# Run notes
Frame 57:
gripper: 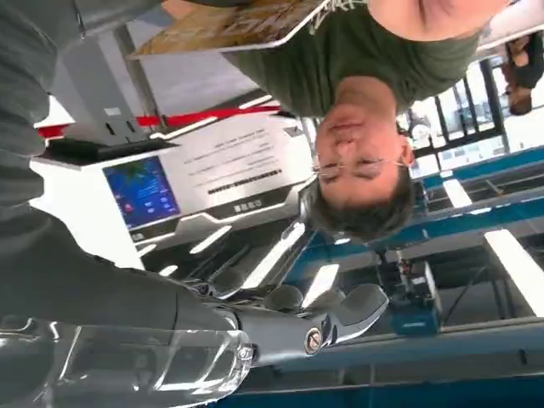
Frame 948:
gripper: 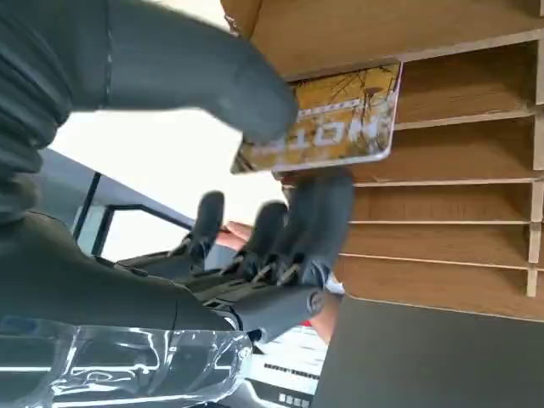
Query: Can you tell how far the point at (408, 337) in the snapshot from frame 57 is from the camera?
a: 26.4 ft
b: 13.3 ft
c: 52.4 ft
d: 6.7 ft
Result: d
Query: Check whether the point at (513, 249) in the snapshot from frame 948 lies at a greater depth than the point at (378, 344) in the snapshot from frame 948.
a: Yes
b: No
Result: b
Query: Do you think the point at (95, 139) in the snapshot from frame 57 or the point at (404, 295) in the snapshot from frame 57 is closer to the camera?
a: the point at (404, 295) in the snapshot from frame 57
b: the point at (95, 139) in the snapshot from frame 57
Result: b
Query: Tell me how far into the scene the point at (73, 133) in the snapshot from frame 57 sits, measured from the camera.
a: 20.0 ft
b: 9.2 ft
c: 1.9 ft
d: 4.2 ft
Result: d
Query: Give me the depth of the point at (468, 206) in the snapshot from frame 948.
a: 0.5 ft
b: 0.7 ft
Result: a
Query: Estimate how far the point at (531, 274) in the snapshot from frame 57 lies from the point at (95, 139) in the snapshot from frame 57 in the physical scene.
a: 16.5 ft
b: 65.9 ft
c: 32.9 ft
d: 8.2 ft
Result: d
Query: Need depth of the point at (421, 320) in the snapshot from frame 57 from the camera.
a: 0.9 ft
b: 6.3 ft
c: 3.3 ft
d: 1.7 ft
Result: b
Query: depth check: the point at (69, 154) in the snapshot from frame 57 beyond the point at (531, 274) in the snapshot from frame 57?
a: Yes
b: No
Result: b
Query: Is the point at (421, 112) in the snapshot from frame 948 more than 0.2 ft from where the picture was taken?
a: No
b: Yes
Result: b
